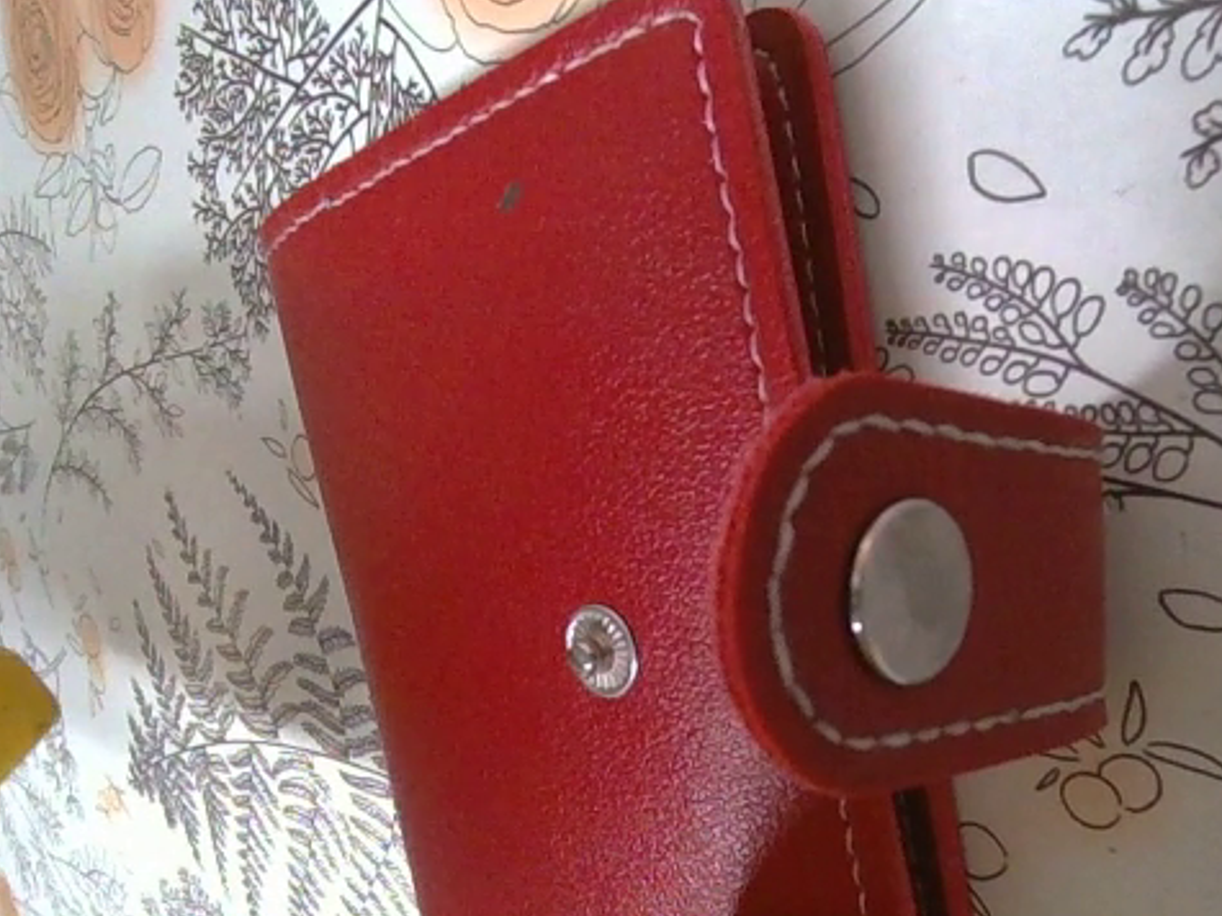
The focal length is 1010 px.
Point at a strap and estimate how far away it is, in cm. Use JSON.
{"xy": [919, 593], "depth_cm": 5.8}
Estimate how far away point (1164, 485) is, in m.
0.07
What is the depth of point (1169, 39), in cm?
6.9
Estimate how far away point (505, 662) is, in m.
0.10
